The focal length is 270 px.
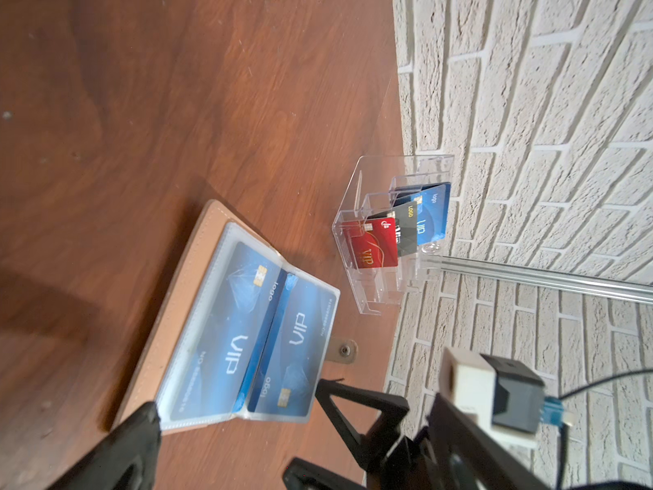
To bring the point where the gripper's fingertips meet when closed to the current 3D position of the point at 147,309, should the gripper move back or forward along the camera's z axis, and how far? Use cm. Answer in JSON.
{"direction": "forward", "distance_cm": 1.9}

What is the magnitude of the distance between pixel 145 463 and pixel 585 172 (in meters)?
0.720

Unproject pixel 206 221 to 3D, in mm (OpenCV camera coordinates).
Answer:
(-59, -11, 128)

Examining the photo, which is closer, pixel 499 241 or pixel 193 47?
pixel 193 47

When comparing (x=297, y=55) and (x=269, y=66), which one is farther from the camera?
(x=297, y=55)

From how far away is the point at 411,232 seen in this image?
1.097 feet

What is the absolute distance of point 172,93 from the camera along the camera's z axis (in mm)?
115

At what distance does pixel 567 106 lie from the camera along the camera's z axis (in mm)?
464

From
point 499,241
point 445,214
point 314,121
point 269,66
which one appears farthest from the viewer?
point 499,241

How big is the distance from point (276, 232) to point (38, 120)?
132mm

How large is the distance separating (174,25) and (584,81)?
541 mm

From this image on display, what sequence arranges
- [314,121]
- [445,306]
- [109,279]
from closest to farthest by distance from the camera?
[109,279], [314,121], [445,306]

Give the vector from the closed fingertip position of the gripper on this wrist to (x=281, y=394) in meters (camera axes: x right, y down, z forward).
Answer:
(-0.021, 0.043, 0.090)

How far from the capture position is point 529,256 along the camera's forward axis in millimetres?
806

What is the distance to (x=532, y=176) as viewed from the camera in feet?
1.929

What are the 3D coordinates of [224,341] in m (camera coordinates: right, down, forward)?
(-0.055, 0.049, 0.140)

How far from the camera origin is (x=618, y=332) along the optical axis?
762 mm

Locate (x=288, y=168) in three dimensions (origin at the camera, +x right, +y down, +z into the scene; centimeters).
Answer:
(-2.9, -5.2, 20.0)

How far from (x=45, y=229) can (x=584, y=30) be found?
562 mm

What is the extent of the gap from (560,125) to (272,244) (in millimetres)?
539

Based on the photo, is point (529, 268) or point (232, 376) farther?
point (529, 268)

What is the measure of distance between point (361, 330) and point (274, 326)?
0.305 metres

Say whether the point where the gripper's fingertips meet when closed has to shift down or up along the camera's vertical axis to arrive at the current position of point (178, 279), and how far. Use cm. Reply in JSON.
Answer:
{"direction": "up", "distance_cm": 3.8}

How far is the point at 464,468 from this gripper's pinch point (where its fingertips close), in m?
0.051

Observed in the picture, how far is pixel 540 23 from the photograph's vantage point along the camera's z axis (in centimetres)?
38.8

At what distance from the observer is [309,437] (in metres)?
0.301

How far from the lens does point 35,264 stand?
0.256 ft
